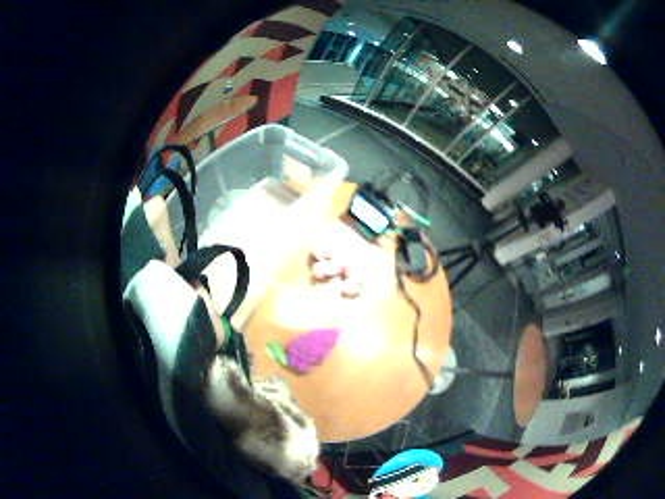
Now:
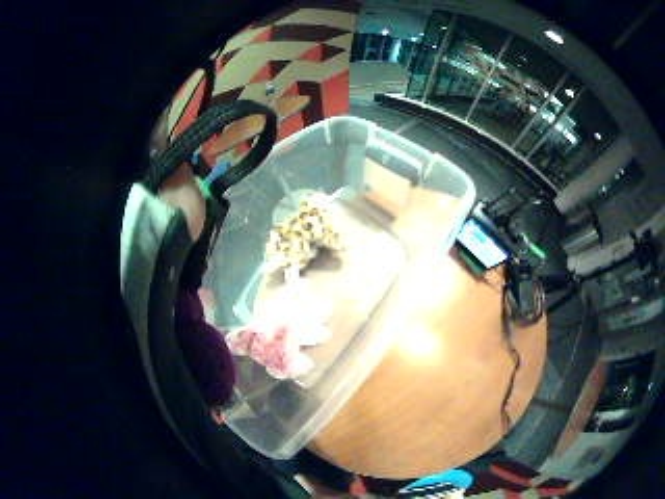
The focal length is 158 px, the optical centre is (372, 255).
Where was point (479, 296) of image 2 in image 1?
[372, 255]
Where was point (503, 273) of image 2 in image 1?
[394, 238]
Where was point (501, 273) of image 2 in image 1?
[392, 238]
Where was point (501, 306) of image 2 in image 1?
[395, 264]
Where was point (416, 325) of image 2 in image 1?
[318, 273]
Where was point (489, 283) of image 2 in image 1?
[381, 246]
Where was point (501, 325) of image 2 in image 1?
[396, 279]
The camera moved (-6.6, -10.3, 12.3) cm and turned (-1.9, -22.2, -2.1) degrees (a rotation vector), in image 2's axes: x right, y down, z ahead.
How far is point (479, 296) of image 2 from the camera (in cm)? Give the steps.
Same point in image 1: (372, 255)
Lens distortion: too large to triangulate
Depth ≈ 29.8 cm
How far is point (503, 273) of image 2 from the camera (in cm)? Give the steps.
Same point in image 1: (394, 238)
Lens distortion: too large to triangulate
Depth ≈ 31.8 cm
